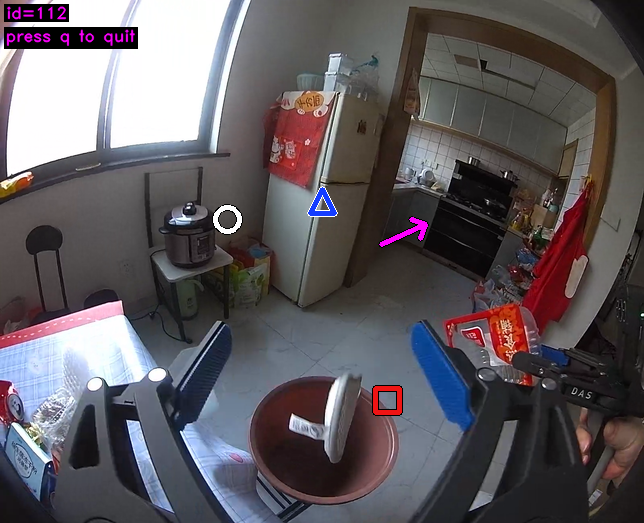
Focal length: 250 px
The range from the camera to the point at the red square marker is 1.13 meters.
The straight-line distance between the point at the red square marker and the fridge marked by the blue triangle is 1.13 meters.
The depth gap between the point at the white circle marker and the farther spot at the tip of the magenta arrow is 1.29 meters.
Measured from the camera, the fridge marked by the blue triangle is 1.32 meters away.
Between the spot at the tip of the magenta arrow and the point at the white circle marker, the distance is 2.31 meters.
